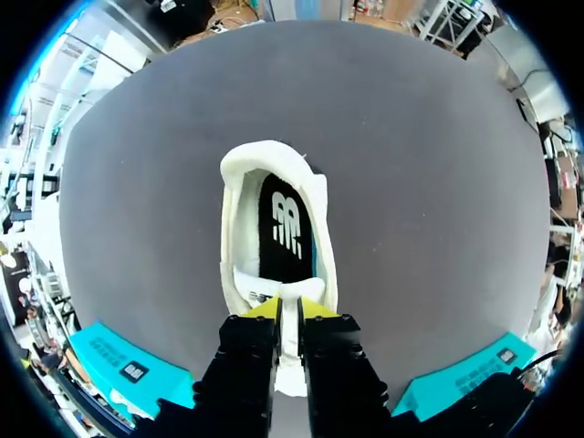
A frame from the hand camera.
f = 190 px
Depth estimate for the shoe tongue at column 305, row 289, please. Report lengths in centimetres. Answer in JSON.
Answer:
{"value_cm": 11.9}
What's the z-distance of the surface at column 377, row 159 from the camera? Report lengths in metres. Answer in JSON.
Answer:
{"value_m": 0.203}
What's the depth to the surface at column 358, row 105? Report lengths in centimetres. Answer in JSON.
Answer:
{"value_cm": 20.1}
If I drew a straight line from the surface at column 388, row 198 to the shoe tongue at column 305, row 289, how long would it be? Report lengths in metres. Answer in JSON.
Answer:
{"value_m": 0.153}
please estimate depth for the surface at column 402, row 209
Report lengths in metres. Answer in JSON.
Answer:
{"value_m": 0.203}
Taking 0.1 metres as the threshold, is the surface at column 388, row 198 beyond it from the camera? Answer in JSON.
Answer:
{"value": true}
